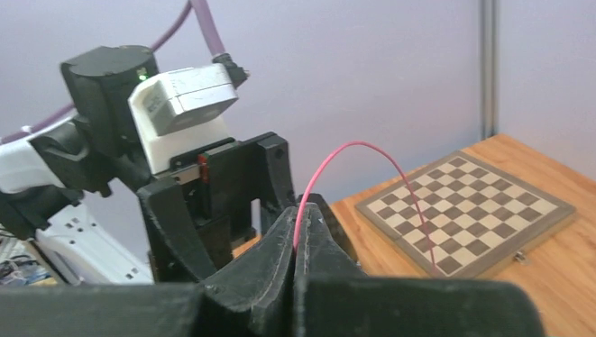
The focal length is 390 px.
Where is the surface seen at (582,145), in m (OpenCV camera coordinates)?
(0.552, -0.045, 0.721)

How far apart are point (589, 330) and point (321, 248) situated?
59.7 cm

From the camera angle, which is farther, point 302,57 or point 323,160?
point 323,160

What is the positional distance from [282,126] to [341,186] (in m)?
0.22

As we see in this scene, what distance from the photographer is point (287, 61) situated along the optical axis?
751 millimetres

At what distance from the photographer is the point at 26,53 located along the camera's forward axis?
62.8cm

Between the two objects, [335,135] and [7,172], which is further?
[335,135]

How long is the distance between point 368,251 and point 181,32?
0.52 meters

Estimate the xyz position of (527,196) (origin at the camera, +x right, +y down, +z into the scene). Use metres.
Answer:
(0.430, 0.053, 0.701)

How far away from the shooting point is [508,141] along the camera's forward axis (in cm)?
89.8

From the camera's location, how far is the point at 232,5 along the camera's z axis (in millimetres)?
681

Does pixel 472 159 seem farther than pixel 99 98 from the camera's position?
Yes

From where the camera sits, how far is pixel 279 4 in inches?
27.60

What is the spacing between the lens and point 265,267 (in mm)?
87

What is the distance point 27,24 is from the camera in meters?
0.61

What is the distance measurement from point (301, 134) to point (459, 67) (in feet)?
1.30

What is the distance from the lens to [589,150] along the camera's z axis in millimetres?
710

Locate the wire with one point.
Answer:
(325, 165)
